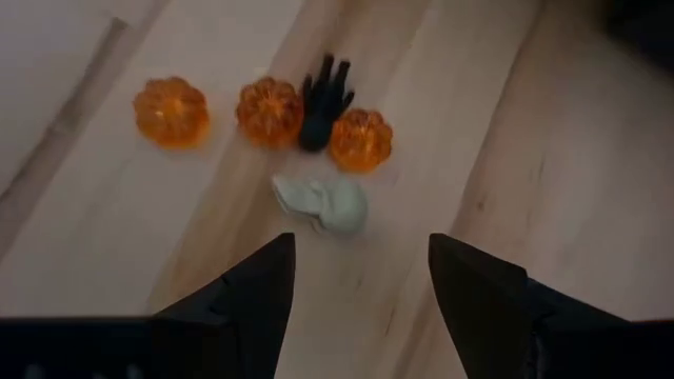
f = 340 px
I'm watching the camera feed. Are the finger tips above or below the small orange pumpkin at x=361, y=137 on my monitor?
below
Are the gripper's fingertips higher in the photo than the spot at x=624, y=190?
no
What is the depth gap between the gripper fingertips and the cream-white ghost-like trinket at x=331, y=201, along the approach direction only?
0.025 metres
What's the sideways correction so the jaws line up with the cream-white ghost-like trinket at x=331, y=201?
0.013 metres to the left
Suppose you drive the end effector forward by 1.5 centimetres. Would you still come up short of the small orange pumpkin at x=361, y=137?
yes
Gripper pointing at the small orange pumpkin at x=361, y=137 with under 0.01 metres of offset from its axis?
no
